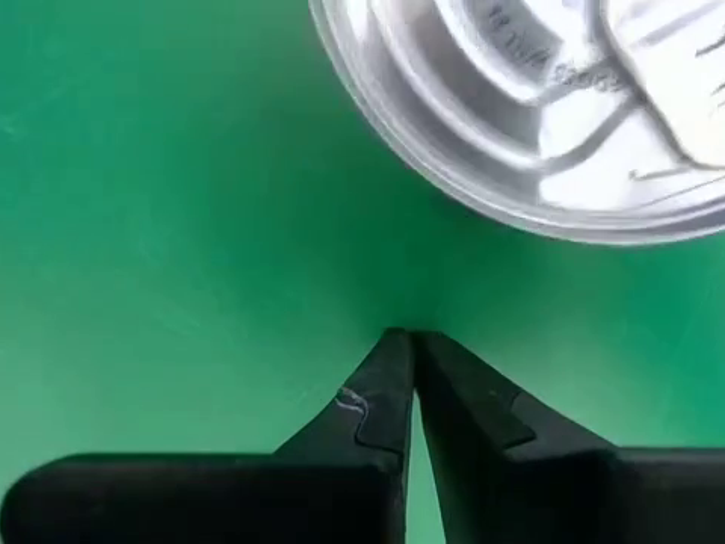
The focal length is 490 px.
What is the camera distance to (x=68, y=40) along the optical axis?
3.76 inches

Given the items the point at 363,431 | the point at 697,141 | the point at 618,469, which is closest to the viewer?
the point at 618,469

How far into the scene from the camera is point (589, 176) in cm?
9.1

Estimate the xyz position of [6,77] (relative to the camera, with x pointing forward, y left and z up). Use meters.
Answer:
(0.099, 0.071, 0.039)

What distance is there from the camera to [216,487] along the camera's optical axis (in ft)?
0.115

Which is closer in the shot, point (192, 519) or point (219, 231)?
point (192, 519)

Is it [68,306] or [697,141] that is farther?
[68,306]

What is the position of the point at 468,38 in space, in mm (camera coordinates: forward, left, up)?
(86, -19, 42)

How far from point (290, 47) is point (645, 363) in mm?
94

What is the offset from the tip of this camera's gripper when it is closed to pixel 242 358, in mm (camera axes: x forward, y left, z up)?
(1, 41, 0)

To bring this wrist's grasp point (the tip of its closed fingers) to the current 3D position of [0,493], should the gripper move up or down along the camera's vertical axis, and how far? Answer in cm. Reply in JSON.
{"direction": "down", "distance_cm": 3.8}

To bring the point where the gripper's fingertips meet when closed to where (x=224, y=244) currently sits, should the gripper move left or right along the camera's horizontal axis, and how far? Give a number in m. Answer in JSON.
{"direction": "left", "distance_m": 0.043}

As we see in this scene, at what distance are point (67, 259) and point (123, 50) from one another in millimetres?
45

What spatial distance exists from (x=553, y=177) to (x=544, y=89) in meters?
0.016

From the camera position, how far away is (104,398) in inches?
4.56

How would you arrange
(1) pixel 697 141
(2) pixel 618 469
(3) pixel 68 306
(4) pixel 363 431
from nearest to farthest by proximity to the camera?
(2) pixel 618 469, (4) pixel 363 431, (1) pixel 697 141, (3) pixel 68 306

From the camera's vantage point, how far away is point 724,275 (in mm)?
93

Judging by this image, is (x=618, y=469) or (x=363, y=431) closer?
(x=618, y=469)

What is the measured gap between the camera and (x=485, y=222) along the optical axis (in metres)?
0.096

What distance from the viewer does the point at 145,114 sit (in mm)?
97

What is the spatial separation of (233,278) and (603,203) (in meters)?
0.076

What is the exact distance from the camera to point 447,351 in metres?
0.090

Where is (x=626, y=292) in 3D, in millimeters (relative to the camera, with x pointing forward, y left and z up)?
(96, -53, -4)

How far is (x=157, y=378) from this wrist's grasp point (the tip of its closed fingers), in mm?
61

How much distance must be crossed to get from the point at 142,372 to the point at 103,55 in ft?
0.220

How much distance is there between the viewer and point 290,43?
0.300ft
